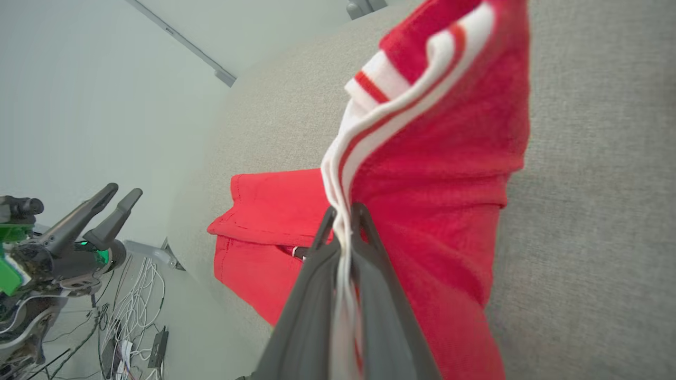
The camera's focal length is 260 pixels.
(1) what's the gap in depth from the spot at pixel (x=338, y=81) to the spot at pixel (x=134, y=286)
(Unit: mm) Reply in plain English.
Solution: 1055 millimetres farther.
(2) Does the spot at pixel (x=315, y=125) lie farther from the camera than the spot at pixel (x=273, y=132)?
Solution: nope
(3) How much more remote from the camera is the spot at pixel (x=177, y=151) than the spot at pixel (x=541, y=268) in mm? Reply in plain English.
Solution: 1083 millimetres behind.
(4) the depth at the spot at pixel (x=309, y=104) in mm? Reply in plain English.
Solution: Maybe 340 millimetres.
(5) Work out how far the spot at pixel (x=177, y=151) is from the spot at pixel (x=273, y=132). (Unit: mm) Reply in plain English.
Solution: Roughly 1078 millimetres in a straight line.
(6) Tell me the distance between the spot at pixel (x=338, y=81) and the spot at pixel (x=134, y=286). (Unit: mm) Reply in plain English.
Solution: It comes to 1659 millimetres.
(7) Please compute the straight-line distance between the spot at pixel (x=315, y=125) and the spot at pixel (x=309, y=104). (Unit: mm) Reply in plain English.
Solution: Roughly 46 millimetres.
